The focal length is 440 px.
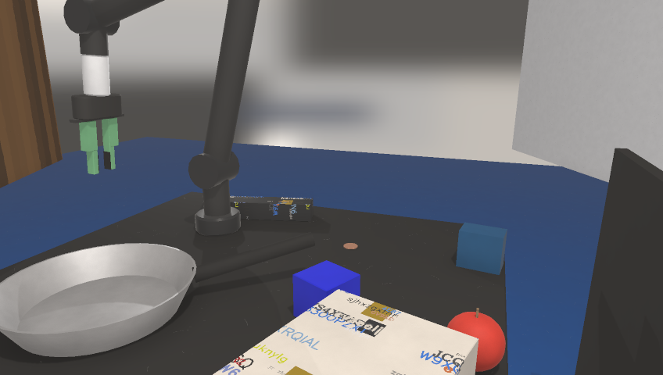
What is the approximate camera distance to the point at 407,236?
0.835 m

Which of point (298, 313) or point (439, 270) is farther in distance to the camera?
point (439, 270)

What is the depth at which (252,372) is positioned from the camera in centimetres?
37.1

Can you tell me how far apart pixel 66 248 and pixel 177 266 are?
272mm

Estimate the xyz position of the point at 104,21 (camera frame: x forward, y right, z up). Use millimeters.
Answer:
(830, -427, 312)

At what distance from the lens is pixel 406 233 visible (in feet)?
2.778

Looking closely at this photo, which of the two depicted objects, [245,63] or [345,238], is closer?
[245,63]

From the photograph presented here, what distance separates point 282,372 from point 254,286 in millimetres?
282

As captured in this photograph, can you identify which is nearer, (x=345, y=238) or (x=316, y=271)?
(x=316, y=271)

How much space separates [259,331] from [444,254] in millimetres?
362

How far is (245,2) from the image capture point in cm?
71.0

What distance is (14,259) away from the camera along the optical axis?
2.414 m

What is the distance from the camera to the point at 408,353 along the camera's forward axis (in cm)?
39.6

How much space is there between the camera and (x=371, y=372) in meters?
0.371

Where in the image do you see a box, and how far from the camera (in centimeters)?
(274, 208), 91.0 centimeters

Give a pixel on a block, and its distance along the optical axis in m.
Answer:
(481, 248), 0.685 m

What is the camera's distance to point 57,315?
22.06 inches

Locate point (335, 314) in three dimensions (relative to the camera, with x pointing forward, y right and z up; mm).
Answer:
(458, 4, -132)

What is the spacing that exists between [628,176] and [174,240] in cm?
77.2

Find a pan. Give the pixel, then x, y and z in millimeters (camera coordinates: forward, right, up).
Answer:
(110, 294), at (612, -306, -148)
